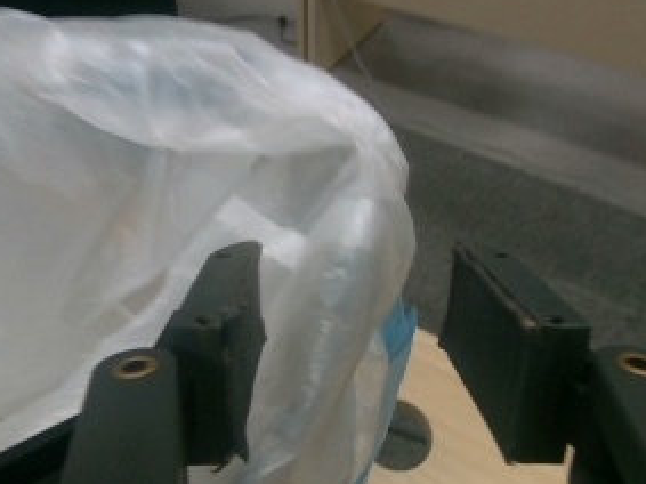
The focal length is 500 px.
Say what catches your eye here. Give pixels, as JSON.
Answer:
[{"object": "bag", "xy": [55, 197]}]

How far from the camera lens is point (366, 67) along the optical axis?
1826 millimetres

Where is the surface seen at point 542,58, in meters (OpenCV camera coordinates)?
(0.837, -0.703, 1.912)

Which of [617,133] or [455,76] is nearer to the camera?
[617,133]

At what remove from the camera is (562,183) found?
145.6 cm

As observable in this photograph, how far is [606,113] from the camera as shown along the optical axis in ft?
5.575

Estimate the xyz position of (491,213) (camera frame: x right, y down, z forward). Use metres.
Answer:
(0.459, -0.077, 1.363)

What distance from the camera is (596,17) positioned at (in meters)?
1.203

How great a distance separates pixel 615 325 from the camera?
3.765 ft

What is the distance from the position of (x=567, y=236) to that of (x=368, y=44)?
1072 mm

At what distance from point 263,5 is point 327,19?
0.587 m

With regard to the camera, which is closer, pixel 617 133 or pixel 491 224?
pixel 491 224

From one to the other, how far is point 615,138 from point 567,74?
0.377 m

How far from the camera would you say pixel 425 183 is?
4.692 feet

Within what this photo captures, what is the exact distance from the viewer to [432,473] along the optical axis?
32.6 centimetres

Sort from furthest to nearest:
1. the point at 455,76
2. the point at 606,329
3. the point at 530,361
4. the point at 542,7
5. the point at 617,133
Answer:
the point at 455,76 > the point at 617,133 > the point at 542,7 > the point at 606,329 > the point at 530,361

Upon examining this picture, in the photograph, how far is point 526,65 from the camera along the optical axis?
1875 mm

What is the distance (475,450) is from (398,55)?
1.768m
